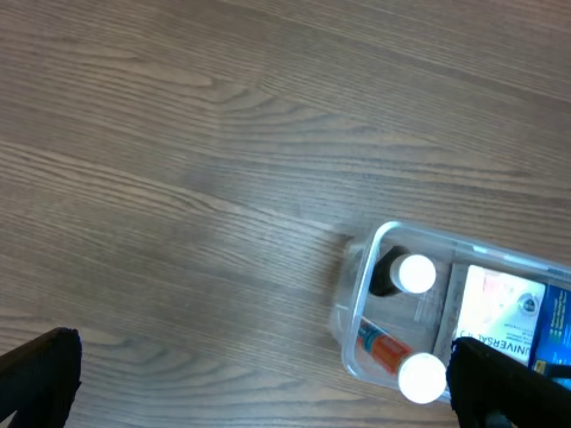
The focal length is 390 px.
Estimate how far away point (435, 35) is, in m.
0.439
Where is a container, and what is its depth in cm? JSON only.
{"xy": [416, 316], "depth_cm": 41.2}
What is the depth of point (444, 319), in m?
0.415
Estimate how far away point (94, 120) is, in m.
0.399
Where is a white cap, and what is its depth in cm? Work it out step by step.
Position in the image: (421, 375)
Edge pixels: (422, 353), (422, 403)
Apparent size = 403 - 353 = 50 px
True size ≈ 3.4 cm
Distance = focal length * true size / apparent size = 390 * 3.4 / 50 = 26.5 cm
